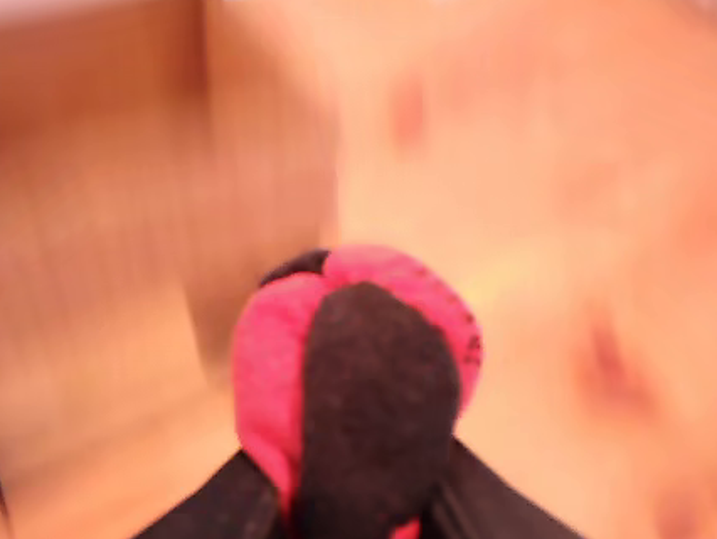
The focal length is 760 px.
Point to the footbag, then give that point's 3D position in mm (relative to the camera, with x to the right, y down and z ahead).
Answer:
(354, 411), at (-1, 16, 87)

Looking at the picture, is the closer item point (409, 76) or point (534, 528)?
point (534, 528)

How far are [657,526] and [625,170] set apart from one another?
0.32 meters

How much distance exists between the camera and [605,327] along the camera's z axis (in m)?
0.49

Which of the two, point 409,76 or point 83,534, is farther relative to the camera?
point 409,76

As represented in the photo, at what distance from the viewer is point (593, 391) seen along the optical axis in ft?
1.49

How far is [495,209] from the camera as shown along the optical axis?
1.914ft

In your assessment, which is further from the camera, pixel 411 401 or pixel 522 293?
pixel 522 293

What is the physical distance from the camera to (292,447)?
9.2 centimetres

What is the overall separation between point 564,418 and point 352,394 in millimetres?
378

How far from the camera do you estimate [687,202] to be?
0.59m

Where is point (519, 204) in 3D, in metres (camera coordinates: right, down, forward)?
(0.123, -0.050, 0.588)

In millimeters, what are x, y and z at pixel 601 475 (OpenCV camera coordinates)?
(128, 109, 412)

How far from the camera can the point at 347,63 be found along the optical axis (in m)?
0.71

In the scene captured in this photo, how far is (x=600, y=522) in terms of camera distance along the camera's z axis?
391 mm

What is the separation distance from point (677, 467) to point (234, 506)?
15.12 inches

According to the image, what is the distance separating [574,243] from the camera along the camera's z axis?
0.56m

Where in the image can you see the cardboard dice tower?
(27, 177)

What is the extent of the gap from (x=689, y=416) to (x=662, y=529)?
7.9 centimetres
